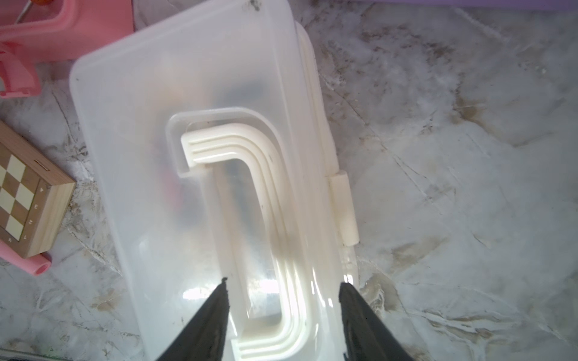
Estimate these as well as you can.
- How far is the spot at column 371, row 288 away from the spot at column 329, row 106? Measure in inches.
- approx. 7.7 in
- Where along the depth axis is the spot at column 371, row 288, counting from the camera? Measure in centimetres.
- approx. 23.2 cm
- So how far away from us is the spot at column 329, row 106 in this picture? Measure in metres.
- approx. 0.216 m
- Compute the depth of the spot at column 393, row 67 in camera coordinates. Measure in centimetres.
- approx. 20.1 cm
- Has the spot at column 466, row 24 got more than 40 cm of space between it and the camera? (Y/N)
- N
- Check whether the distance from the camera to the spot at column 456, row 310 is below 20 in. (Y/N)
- Y
